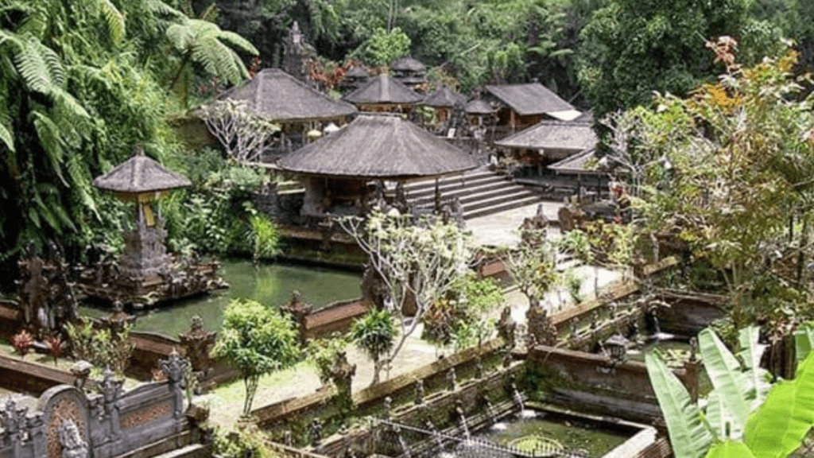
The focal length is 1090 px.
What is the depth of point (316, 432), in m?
13.672
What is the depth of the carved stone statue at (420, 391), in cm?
1516.4
